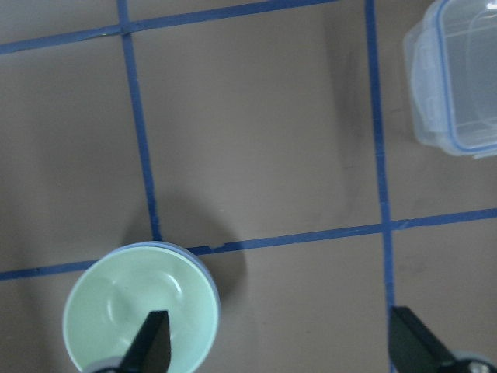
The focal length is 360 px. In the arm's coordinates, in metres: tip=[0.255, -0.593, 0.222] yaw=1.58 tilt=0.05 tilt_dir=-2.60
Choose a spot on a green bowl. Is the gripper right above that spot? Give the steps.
Green bowl: at (144, 277)
Where the gripper would land: (267, 225)
Error right in the image ≈ -0.136 m
Error up in the image ≈ -0.054 m
Image right, in the arm's axes = (cos(yaw), sin(yaw)) = (cos(1.58), sin(1.58)) = (-0.009, 1.000)
Image up, in the arm's axes = (-sin(yaw), cos(yaw)) = (-1.000, -0.009)
Move = error right × image right + error up × image up = -0.136 × (-0.009, 1.000) + (-0.054) × (-1.000, -0.009) = (0.055, -0.136) m
Goal = tip + move = (0.255, -0.593) + (0.055, -0.136) = (0.310, -0.729) m
Length of the move = √(0.055² + (-0.136)²) = 0.147 m
Lined up (within 0.02 m)? 0.147 ≥ 0.02, so no
